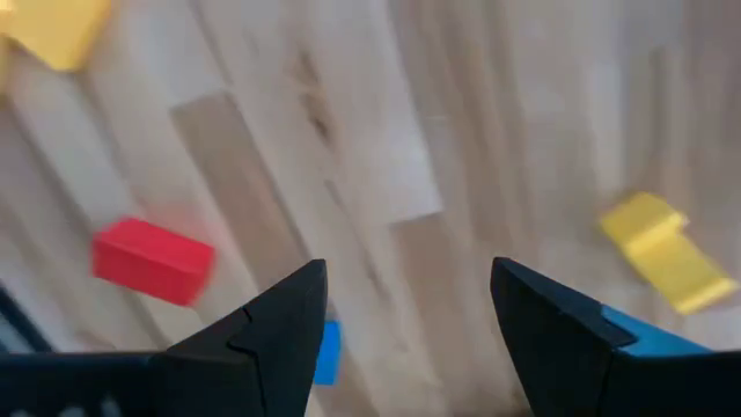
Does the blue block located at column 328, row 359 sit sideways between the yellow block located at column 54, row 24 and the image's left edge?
no
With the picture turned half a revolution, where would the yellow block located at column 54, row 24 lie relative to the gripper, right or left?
right
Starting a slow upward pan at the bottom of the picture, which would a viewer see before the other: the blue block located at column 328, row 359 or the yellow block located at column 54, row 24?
the blue block
